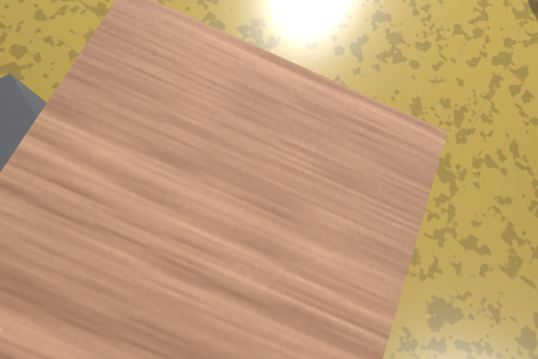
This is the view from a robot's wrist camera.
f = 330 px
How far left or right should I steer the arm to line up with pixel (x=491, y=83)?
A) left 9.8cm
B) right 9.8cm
B) right 9.8cm
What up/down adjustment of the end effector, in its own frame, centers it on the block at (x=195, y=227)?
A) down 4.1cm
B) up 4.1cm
B) up 4.1cm
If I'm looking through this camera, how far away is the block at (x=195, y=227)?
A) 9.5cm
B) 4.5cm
B) 4.5cm
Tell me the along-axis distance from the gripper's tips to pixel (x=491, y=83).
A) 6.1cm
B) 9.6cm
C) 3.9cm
C) 3.9cm
